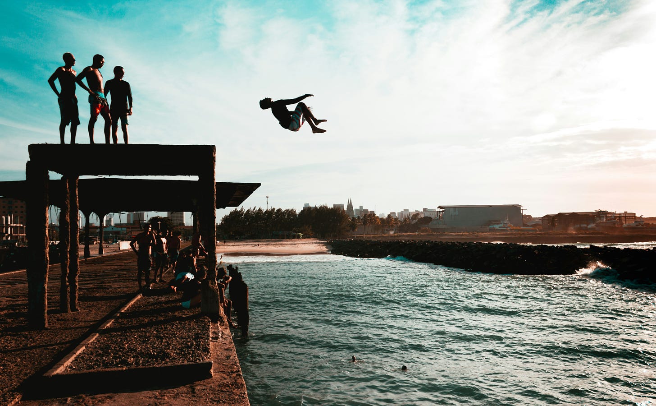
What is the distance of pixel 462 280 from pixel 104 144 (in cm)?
2236

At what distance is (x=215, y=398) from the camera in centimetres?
453

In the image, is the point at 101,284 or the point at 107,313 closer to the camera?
the point at 107,313

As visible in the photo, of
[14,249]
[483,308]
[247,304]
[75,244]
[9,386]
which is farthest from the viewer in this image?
[14,249]

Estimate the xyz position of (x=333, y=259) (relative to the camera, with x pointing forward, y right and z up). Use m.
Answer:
(43.88, 0.58, -6.28)

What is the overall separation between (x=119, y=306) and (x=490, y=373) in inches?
342

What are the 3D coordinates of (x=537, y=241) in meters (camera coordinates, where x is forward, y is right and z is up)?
(75.38, 40.28, -7.41)

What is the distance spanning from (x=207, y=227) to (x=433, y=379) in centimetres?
576

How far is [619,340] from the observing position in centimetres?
1124

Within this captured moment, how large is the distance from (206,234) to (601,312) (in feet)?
49.9

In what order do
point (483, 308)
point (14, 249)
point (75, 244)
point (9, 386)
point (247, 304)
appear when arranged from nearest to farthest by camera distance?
point (9, 386)
point (75, 244)
point (247, 304)
point (483, 308)
point (14, 249)

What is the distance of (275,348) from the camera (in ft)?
34.5

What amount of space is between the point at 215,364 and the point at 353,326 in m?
7.78

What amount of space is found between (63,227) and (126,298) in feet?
8.57

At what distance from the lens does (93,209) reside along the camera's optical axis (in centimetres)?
2569

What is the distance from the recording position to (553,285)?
22078 mm

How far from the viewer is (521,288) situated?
834 inches

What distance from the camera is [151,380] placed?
4.92 m

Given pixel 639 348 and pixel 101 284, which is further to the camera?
pixel 101 284

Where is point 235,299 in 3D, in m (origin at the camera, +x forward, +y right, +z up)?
(12.74, -3.01, -3.14)

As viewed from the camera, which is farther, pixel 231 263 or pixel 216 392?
pixel 231 263

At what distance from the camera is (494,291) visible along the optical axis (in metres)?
20.5

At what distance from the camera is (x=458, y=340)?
11273 mm
